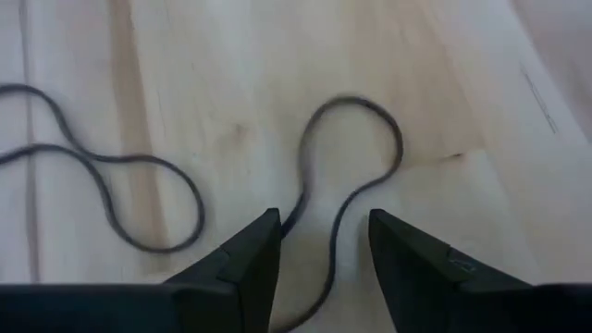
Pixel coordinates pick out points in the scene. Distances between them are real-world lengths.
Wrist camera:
[request] Measure how far point (339, 100) and point (400, 234) are from each other.
[reply] 0.066 metres
[request] Which is nearer to us in this shot, point (400, 234) or point (339, 100)?
[reply] point (400, 234)
[request] Quick one: depth of point (161, 78)?
[reply] 0.127 metres
